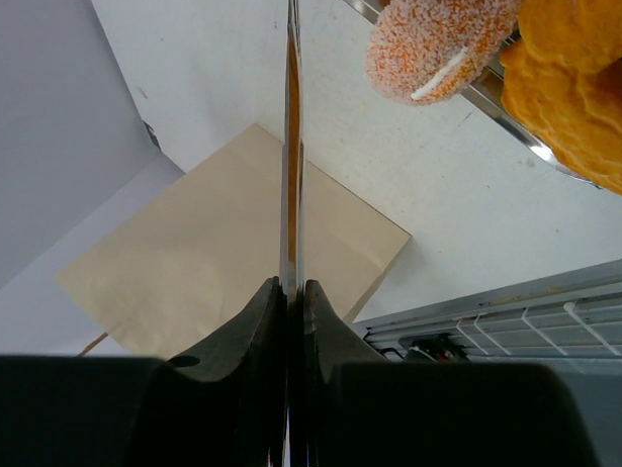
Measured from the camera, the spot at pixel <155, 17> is 51.3 centimetres away.
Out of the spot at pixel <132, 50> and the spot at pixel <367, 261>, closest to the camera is the spot at pixel <367, 261>.
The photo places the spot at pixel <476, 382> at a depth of 3.2 centimetres.
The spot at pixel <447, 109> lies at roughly 30.2 centimetres from the camera.
